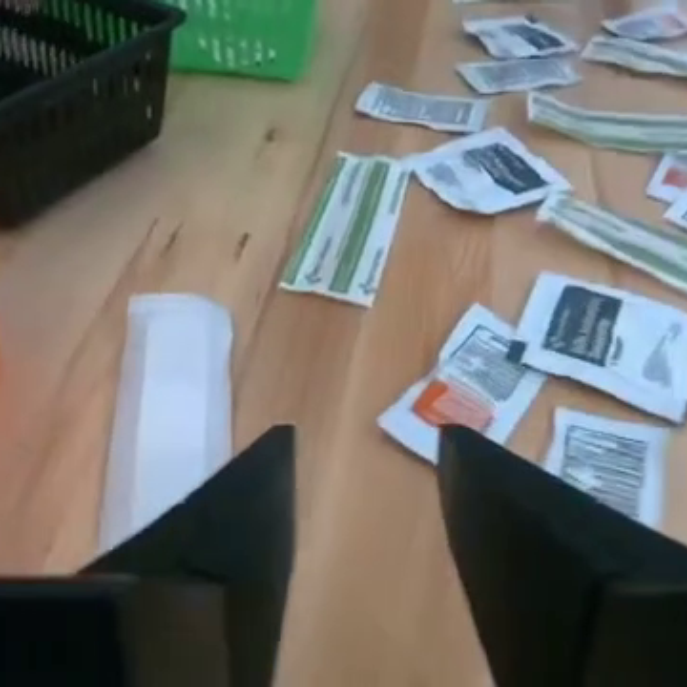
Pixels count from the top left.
### Where would you grab the white strip, its left or right side, to pull it out toward the nearest side edge of the image?
Left.

### If a hand at the photo's centre retreats from the white strip, does it go right or left?
Right.

### In a coordinate system for this image where y increases upward, would the green-striped packet located at (x=342, y=226) get a higher y value than the white strip?
Yes.

### If this photo were flipped upside down, would the white strip appear above the green-striped packet located at (x=342, y=226)?
Yes.

